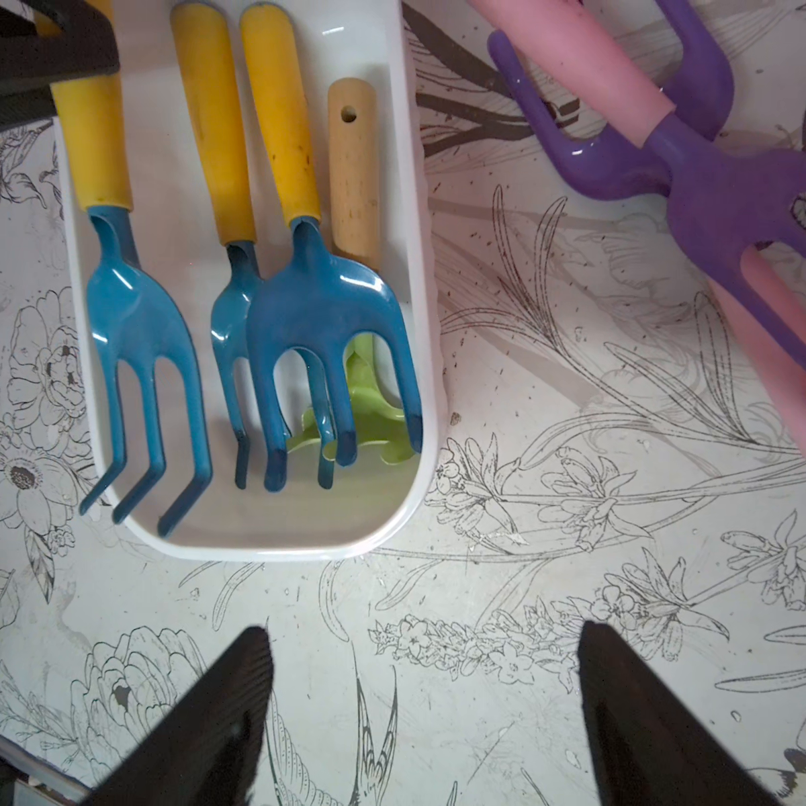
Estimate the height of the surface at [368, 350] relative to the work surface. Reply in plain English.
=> Relative to the work surface, the height of the surface at [368, 350] is 16 mm.
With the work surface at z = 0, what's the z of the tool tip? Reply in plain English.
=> To bring its tips level with the work surface, the hand must descend 132 mm.
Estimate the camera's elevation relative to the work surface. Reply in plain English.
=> The camera is 221 mm above the work surface.
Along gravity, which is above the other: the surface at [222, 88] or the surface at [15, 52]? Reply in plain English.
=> The one that's higher is the surface at [15, 52].
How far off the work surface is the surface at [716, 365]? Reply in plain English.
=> Relative to the work surface, the height of the surface at [716, 365] is 0 mm.
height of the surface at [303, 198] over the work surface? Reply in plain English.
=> Relative to the work surface, the height of the surface at [303, 198] is 32 mm.
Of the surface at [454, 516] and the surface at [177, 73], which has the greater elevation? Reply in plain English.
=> Of the surface at [454, 516] and the surface at [177, 73], the surface at [177, 73] is higher.
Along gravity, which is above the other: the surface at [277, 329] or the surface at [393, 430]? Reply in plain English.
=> Of the surface at [277, 329] and the surface at [393, 430], the surface at [277, 329] is higher.
